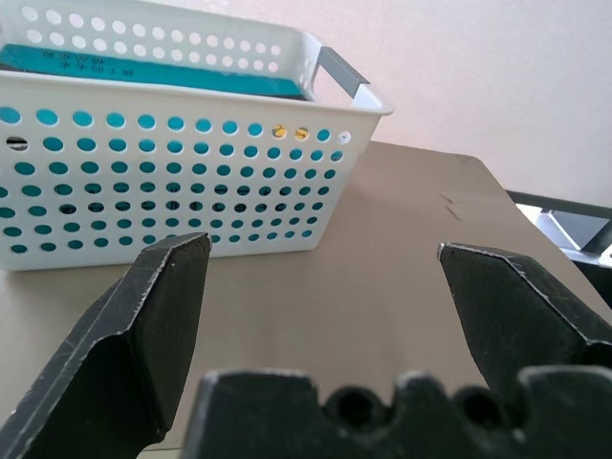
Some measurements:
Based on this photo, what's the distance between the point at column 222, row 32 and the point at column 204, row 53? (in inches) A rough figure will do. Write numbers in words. one inch
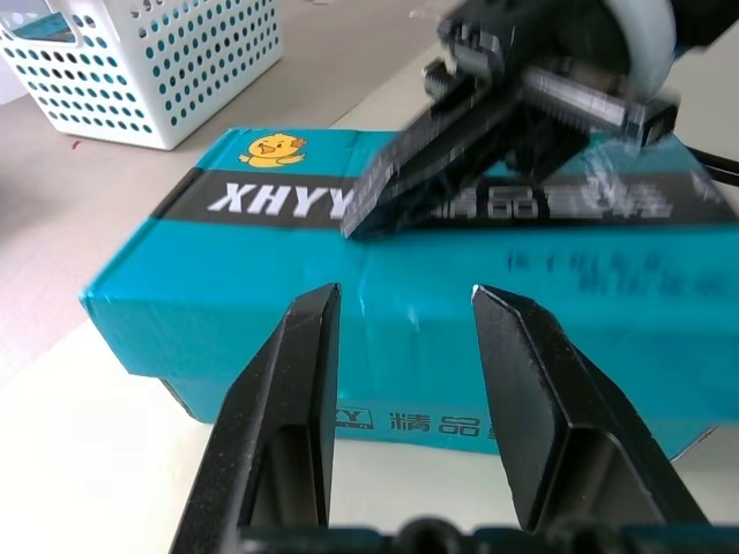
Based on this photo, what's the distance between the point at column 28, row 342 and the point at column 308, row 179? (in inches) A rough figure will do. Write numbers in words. seven inches
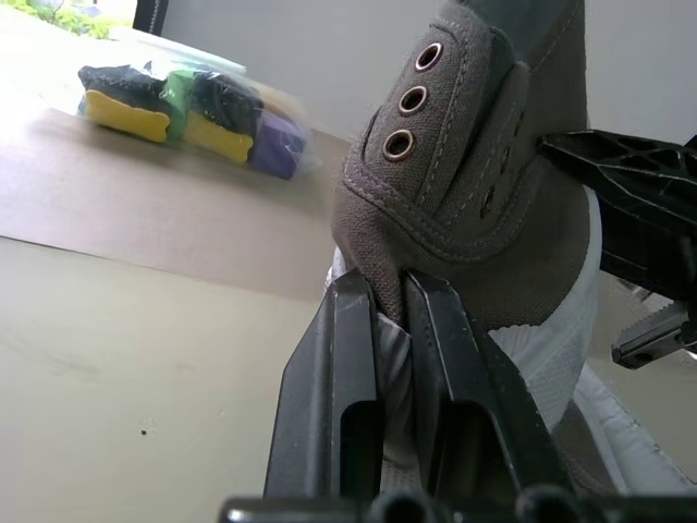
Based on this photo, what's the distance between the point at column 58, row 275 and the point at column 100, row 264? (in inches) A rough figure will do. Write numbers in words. one inch
